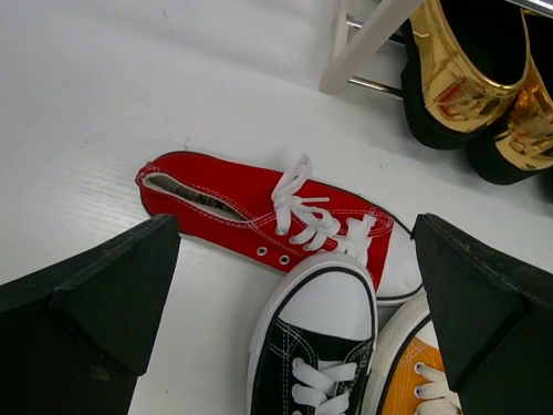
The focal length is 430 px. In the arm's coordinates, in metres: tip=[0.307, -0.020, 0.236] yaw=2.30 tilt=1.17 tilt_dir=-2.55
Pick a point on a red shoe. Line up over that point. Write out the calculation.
Red shoe: at (257, 211)
Spot straight below the gripper: (226, 262)
Offset right in the picture ≈ 0.016 m
Offset up in the picture ≈ 0.035 m
Picture right, in the arm's axes = (cos(yaw), sin(yaw)) = (cos(2.30), sin(2.30)) = (-0.666, 0.746)
Picture up, in the arm's axes = (-sin(yaw), cos(yaw)) = (-0.746, -0.666)
Move = offset right * picture right + offset up * picture up = 0.016 * (-0.666, 0.746) + 0.035 * (-0.746, -0.666) = (-0.037, -0.011) m
Goal = tip + move = (0.307, -0.020) + (-0.037, -0.011) = (0.270, -0.031) m
Length of the move = sqrt((-0.037)^2 + (-0.011)^2) = 0.039 m
Lined up before moving (within 0.02 m)? 0.039 >= 0.02, so no
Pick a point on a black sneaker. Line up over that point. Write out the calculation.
Black sneaker: at (313, 344)
Spot straight below the gripper: (226, 262)
Offset right in the picture ≈ 0.056 m
Offset up in the picture ≈ -0.059 m
Picture right, in the arm's axes = (cos(yaw), sin(yaw)) = (cos(2.30), sin(2.30)) = (-0.666, 0.746)
Picture up, in the arm's axes = (-sin(yaw), cos(yaw)) = (-0.746, -0.666)
Move = offset right * picture right + offset up * picture up = 0.056 * (-0.666, 0.746) + (-0.059) * (-0.746, -0.666) = (0.007, 0.081) m
Goal = tip + move = (0.307, -0.020) + (0.007, 0.081) = (0.314, 0.061) m
Length of the move = sqrt(0.007^2 + 0.081^2) = 0.081 m
Lined up before moving (within 0.02 m)? 0.081 >= 0.02, so no
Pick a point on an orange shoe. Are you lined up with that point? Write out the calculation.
Orange shoe: at (409, 400)
Spot straight below the gripper: (226, 262)
Offset right in the picture ≈ 0.136 m
Offset up in the picture ≈ -0.104 m
Picture right, in the arm's axes = (cos(yaw), sin(yaw)) = (cos(2.30), sin(2.30)) = (-0.666, 0.746)
Picture up, in the arm's axes = (-sin(yaw), cos(yaw)) = (-0.746, -0.666)
Move = offset right * picture right + offset up * picture up = 0.136 * (-0.666, 0.746) + (-0.104) * (-0.746, -0.666) = (-0.013, 0.171) m
Goal = tip + move = (0.307, -0.020) + (-0.013, 0.171) = (0.294, 0.151) m
Length of the move = sqrt((-0.013)^2 + 0.171^2) = 0.171 m
Lined up (within 0.02 m)? 0.171 >= 0.02, so no
